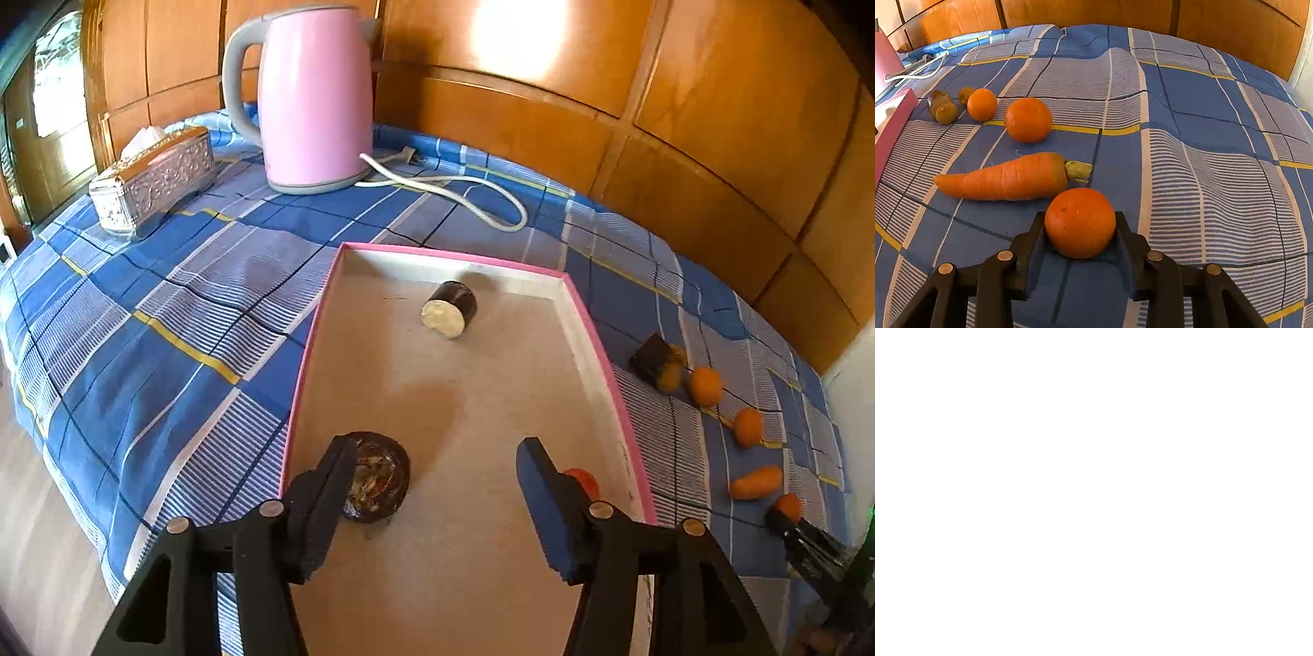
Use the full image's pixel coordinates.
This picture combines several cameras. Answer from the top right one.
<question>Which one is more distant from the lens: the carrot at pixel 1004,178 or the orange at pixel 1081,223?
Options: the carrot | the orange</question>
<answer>the carrot</answer>
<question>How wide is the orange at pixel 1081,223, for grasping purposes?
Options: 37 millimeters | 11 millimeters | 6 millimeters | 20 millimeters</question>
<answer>37 millimeters</answer>
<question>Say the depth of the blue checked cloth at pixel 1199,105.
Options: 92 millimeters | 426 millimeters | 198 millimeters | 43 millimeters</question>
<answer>198 millimeters</answer>
